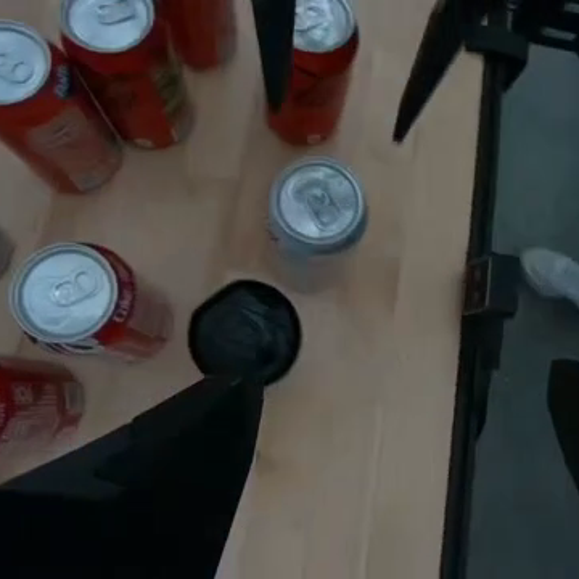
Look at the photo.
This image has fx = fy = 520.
[request] Does the robot need to move its hand up or down, as its camera sees things, to point at the red-and-silver can at column 21, row 90?
[reply] up
[request] How far do the arm's fingertips sit from the orange can at column 113, row 32 in mm? Roughly is fine. Say it as you would aloud.
[reply] three hundred eight millimetres
[request] sideways move needed to align with the red-and-silver can at column 21, row 90 in mm? Roughly is fine. Say it as you would aloud.
[reply] two hundred five millimetres to the left
[request] I want to know how far the red-and-silver can at column 21, row 90 is from the camera. In mm, please. Roughly is fine. Say it as you would aloud.
[reply] two hundred ninety-four millimetres
